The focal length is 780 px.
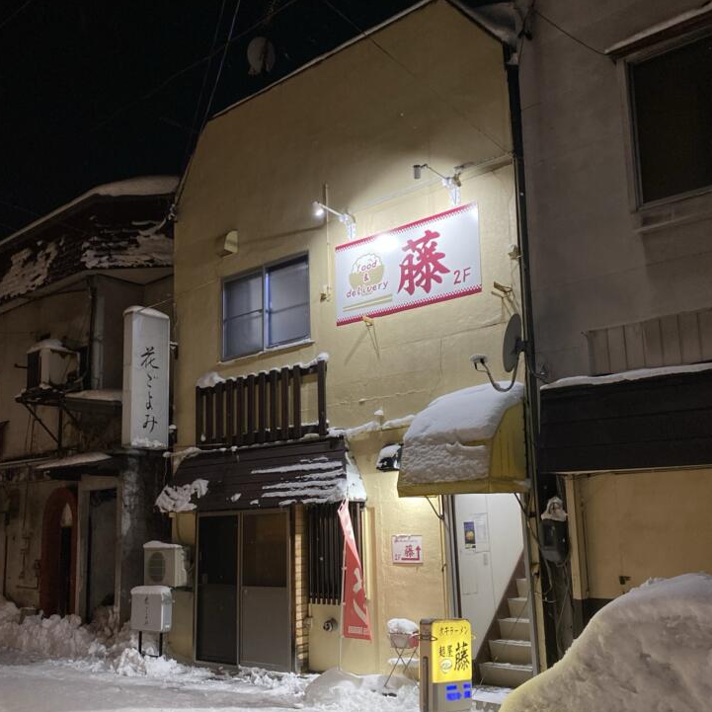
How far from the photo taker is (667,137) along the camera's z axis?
343 inches

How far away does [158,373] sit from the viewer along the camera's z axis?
1404 centimetres

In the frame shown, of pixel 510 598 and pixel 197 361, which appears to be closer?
pixel 510 598

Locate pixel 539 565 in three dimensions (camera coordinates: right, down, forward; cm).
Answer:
(212, 242, 896)

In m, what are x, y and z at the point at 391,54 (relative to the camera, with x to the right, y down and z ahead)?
(0.53, -4.47, 11.63)

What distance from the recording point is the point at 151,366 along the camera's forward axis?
550 inches

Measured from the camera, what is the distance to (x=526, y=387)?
9361 millimetres

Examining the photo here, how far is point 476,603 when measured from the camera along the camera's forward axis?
10.9 metres

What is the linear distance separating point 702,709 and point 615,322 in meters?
4.31

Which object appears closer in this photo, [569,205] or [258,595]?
[569,205]

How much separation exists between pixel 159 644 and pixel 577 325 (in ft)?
29.4

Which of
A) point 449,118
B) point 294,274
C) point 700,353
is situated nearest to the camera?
point 700,353

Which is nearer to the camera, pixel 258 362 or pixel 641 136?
pixel 641 136

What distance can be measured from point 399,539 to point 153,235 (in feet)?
28.1

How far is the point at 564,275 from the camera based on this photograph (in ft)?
30.0

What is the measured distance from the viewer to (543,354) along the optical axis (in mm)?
9221

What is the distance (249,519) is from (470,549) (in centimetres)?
364

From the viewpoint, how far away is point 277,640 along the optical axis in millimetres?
11680

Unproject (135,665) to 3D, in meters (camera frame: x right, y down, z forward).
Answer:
(-3.55, 4.98, 12.42)

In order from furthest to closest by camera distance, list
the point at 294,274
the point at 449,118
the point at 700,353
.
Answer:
the point at 294,274 > the point at 449,118 > the point at 700,353

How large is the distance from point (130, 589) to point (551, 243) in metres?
10.1

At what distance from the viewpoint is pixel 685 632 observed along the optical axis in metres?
5.81

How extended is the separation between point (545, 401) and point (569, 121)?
3.42 m
